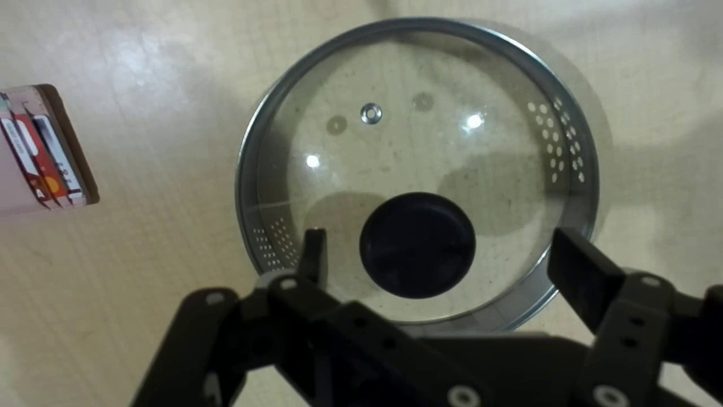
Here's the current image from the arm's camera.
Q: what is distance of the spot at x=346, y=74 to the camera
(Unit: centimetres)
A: Approx. 24.5 centimetres
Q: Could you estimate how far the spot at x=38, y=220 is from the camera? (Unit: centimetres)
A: Approx. 29.3 centimetres
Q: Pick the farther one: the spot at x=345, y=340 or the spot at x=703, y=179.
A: The spot at x=703, y=179
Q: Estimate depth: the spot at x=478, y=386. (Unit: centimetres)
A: Approx. 7.2 centimetres
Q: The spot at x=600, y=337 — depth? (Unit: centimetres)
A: Approx. 8.8 centimetres
